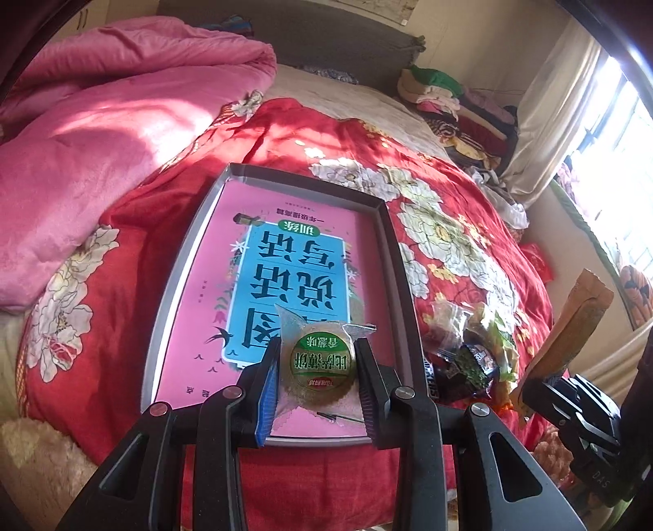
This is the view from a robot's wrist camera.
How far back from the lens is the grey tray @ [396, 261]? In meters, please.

0.288 m

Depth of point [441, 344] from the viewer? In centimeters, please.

23.9 cm

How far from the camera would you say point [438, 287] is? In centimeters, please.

31.1 cm

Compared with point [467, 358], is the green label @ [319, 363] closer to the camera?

Yes

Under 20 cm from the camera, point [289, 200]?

No

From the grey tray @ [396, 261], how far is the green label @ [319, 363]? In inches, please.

8.5 in

